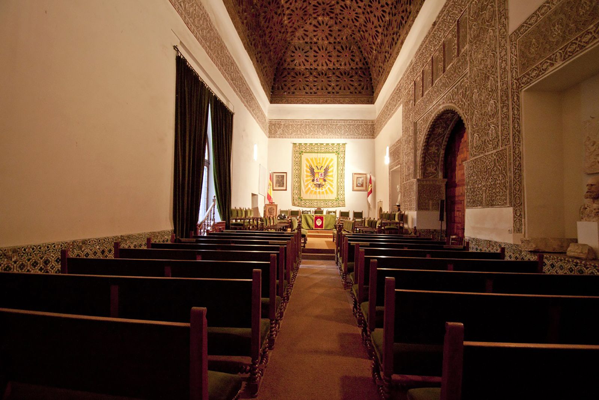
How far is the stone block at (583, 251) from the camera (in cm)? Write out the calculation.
Edges: (566, 249), (596, 255)
True size ≈ 27.6 cm
Size in the image = √((596 - 566)² + (255 - 249)²) = 31 px
Focal length ≈ 310 px
Depth = focal length × true size / size in the image = 310 × 27.6 / 31 = 276.0 cm
